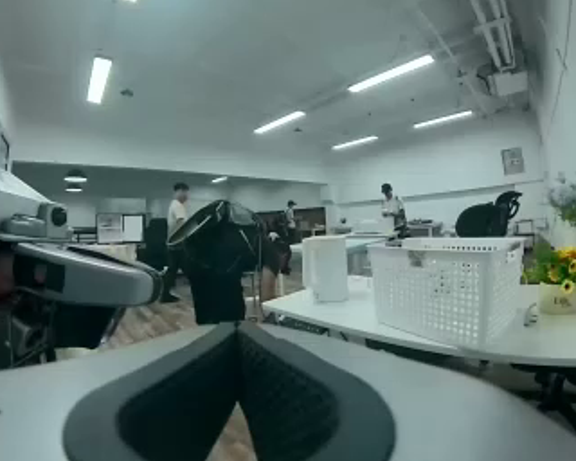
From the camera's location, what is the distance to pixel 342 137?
20.740 feet

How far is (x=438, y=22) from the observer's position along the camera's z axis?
297.9 centimetres

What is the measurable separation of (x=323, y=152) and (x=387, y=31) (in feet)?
11.180

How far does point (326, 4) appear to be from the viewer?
2.705m

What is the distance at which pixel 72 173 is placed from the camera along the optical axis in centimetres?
436.3

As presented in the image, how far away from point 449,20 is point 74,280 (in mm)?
4684

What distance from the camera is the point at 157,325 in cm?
270.1

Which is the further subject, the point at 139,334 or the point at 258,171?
the point at 258,171

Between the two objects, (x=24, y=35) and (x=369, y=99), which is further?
(x=369, y=99)

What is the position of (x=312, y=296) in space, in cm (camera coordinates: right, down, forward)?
(9.6, 25.4, 106.8)

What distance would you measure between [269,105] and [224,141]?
4.225 feet

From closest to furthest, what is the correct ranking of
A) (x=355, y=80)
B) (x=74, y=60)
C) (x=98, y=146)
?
(x=74, y=60) < (x=98, y=146) < (x=355, y=80)

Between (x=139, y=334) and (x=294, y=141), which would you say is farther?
(x=294, y=141)

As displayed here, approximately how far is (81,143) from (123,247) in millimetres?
2282

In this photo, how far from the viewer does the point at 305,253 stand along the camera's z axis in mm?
956

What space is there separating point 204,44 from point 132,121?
2360 millimetres

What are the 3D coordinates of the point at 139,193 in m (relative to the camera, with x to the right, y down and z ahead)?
(-3.074, -0.709, 5.072)

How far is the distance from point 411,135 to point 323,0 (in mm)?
4207

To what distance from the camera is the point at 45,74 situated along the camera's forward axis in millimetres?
2860

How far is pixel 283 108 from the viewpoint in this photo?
5.789 meters

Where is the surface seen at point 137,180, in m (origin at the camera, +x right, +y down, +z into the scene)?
(-3.108, -0.973, 5.018)

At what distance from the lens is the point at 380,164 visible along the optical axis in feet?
20.746

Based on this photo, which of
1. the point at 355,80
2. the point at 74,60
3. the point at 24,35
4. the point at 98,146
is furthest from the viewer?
the point at 355,80
